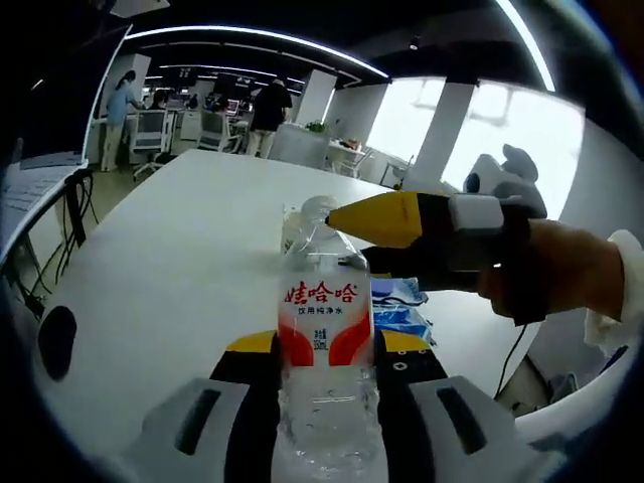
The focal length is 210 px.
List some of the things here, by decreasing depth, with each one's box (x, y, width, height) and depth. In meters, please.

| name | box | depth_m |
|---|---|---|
| green potted plant | [305, 121, 23, 12] | 3.467 |
| white office chair | [330, 148, 43, 31] | 3.057 |
| white office chair | [197, 111, 46, 42] | 2.215 |
| blue plastic packet | [371, 278, 57, 28] | 0.358 |
| blue plastic packet | [373, 305, 64, 41] | 0.282 |

